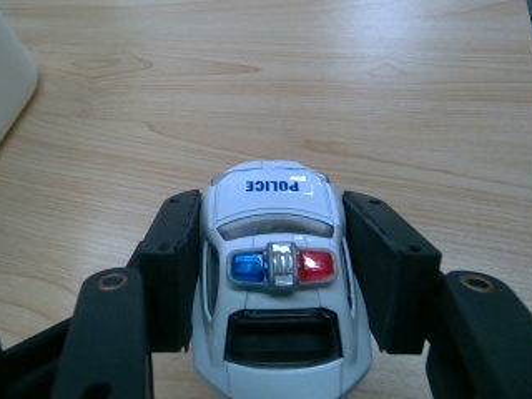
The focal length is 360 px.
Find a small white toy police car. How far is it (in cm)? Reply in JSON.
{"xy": [281, 339], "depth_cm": 7.6}
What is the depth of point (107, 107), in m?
0.22
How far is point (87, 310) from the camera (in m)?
0.06
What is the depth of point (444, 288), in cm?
6.8
